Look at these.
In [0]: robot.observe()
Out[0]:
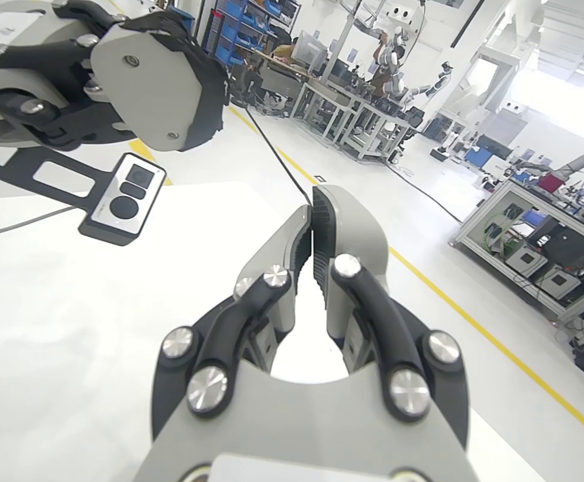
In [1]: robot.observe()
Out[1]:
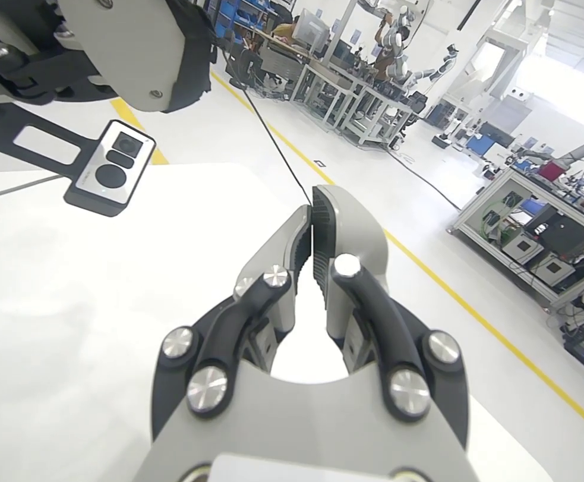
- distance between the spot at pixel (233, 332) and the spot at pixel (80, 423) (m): 0.36
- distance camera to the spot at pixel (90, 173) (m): 0.19
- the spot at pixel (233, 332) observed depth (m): 0.08
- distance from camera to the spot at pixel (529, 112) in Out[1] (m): 4.80
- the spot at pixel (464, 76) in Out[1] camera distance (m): 5.12
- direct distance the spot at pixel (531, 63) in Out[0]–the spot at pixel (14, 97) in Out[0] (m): 7.58
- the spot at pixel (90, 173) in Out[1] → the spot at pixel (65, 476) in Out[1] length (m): 0.29
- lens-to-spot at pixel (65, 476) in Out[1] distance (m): 0.30
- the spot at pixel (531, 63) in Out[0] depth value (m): 4.58
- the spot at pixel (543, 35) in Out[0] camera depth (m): 4.00
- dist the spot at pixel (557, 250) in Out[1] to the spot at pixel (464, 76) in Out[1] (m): 4.69
